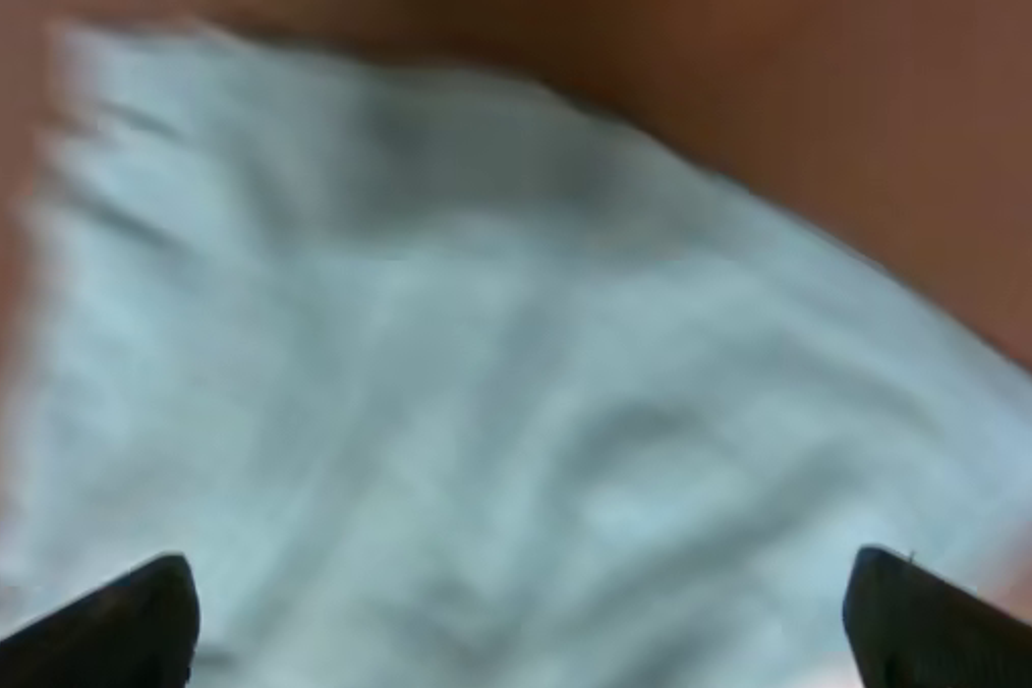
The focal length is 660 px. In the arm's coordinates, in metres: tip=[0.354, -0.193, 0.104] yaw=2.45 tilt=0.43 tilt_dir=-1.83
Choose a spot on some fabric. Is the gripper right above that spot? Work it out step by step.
Fabric: at (518, 410)
Going straight down, the gripper lands at: (587, 461)
Error right in the image ≈ -0.023 m
Error up in the image ≈ 0.016 m
Image right, in the arm's axes = (cos(yaw), sin(yaw)) = (cos(2.45), sin(2.45)) = (-0.770, 0.638)
Image up, in the arm's axes = (-sin(yaw), cos(yaw)) = (-0.638, -0.770)
Move = error right * image right + error up * image up = -0.023 * (-0.770, 0.638) + 0.016 * (-0.638, -0.770) = (0.008, -0.027) m
Target = tip + move = (0.354, -0.193) + (0.008, -0.027) = (0.362, -0.220) m
Distance to move = sqrt(0.008^2 + (-0.027)^2) = 0.028 m
Lined up (within 0.02 m)? 0.028 >= 0.02, so no
